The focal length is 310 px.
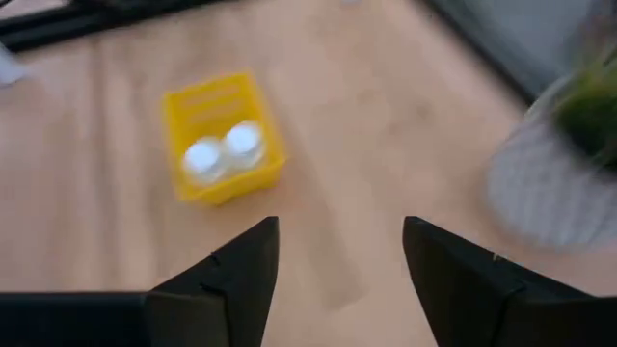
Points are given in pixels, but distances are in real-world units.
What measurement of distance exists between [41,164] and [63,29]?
0.867ft

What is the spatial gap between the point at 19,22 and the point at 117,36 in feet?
0.518

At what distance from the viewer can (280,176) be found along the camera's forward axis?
0.380 meters

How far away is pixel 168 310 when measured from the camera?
0.041 m

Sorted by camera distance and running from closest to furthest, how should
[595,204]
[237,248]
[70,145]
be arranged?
1. [237,248]
2. [595,204]
3. [70,145]

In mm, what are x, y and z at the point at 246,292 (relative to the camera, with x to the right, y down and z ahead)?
(-14, 27, 71)

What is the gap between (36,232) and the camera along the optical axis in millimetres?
356

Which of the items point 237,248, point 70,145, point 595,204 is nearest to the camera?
point 237,248

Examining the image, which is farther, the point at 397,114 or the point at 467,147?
the point at 397,114

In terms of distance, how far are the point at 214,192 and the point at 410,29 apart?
411 millimetres

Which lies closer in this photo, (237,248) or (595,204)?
(237,248)

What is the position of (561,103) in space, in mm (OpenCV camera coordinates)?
(210, -59, 257)

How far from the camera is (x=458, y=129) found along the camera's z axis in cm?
40.8

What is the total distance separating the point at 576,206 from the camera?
0.835ft

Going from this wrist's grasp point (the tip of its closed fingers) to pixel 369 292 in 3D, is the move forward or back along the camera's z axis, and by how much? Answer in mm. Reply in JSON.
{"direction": "forward", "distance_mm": 205}

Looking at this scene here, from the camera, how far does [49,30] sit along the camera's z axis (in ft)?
1.694

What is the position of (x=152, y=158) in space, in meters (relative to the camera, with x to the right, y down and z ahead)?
(-0.202, -0.021, 0.401)

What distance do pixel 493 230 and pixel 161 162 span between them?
0.402 metres

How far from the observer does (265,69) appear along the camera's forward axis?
1.556 ft

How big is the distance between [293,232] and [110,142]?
0.922 feet

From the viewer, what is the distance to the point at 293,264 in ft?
1.082

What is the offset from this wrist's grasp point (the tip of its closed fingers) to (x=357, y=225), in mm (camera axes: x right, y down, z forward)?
(43, 37, 240)

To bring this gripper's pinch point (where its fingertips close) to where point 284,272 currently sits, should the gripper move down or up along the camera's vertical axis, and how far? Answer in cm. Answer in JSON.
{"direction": "down", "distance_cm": 8.3}

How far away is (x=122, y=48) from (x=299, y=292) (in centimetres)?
48.3

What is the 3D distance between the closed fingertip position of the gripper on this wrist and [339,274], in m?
0.231

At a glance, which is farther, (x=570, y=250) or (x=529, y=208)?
(x=570, y=250)

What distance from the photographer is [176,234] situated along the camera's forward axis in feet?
1.149
